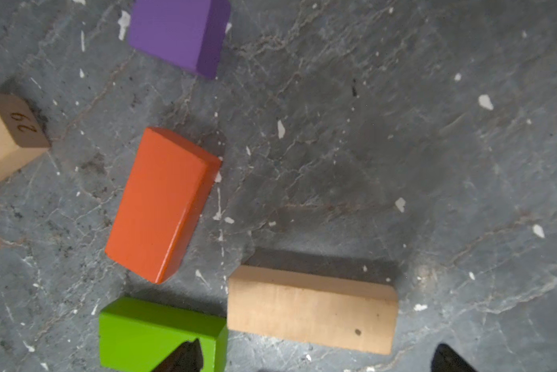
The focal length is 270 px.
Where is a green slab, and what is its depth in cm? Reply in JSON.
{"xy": [142, 328], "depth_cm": 12.8}
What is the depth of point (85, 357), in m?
0.15
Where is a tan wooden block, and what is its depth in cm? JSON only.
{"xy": [290, 305], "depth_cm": 11.9}
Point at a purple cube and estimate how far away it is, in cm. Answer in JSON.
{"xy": [182, 9], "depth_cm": 9.8}
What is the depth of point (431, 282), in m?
0.12
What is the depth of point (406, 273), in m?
0.12
